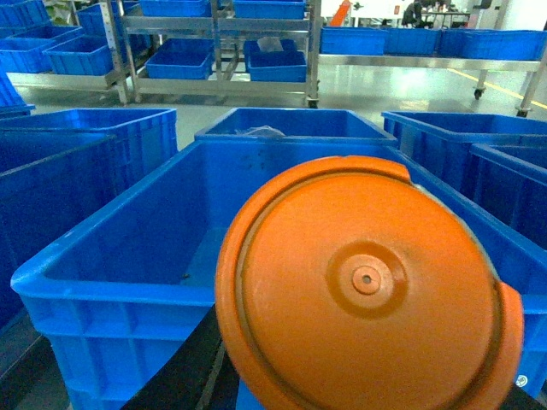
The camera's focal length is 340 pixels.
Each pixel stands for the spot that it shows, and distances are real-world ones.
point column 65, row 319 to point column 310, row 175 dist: 18.2 cm
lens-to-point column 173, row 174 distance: 41.3 cm
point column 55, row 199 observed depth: 44.3 cm
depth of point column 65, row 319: 18.4 cm
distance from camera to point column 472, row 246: 6.5 cm
